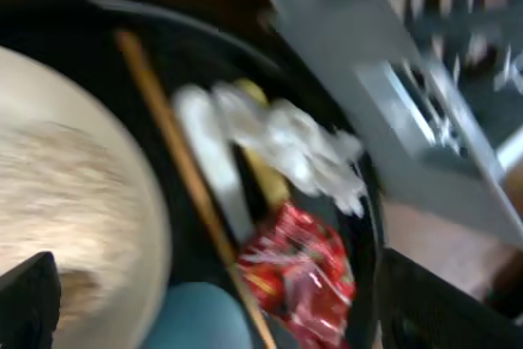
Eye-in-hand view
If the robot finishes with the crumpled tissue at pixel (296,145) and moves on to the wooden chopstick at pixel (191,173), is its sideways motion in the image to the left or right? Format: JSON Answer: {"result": "left"}
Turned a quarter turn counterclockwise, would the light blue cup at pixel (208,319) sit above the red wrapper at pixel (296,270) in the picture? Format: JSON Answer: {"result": "no"}
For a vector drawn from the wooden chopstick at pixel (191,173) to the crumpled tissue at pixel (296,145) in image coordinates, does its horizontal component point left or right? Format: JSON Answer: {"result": "right"}
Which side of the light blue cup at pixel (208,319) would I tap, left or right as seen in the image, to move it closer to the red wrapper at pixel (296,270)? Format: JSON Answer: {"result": "left"}
